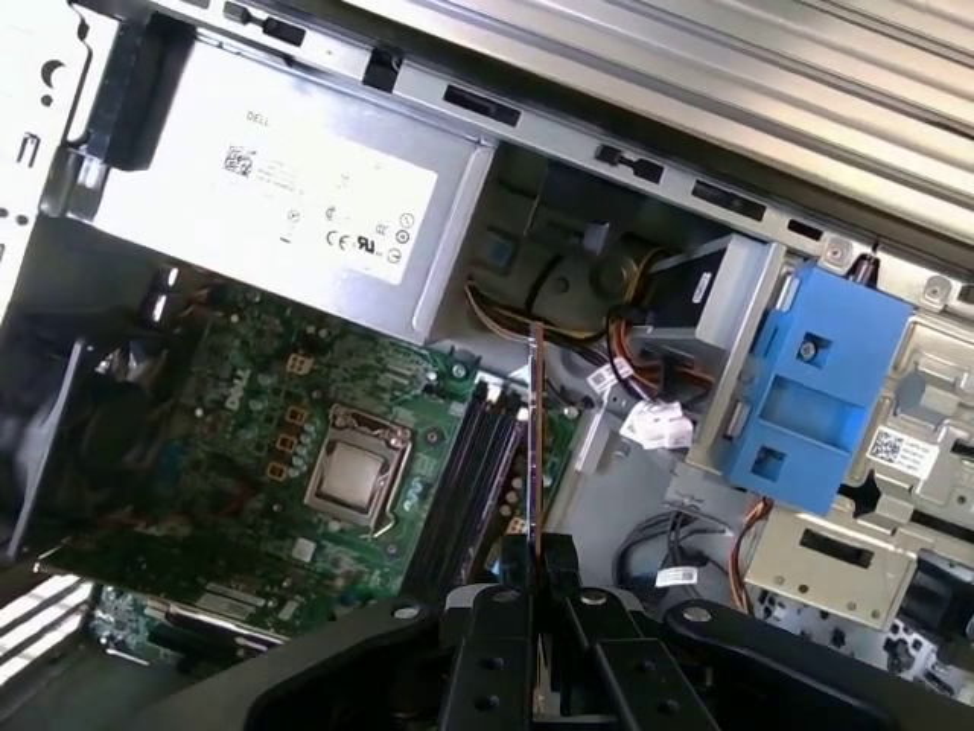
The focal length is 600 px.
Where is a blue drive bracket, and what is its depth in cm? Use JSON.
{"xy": [824, 354], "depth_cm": 21.4}
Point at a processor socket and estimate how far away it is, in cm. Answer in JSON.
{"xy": [356, 475], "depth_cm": 36.6}
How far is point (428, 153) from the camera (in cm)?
21.7
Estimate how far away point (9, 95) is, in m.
0.200
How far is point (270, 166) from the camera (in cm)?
21.7
